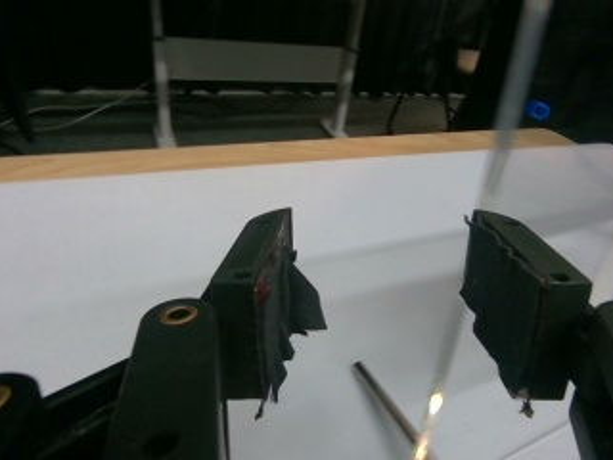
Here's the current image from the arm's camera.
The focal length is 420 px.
The picture puts point <363, 108> at a depth of 233 cm.
Point <431, 267> has a depth from the camera of 29 cm.
The estimated depth of point <181, 202> from the camera is 32 cm.
The estimated distance from point <181, 202> to point <363, 108> is 215 cm.
From the lens, point <98, 253> is about 27 cm away.
Measured from the camera, point <248, 259> is 8 cm away.
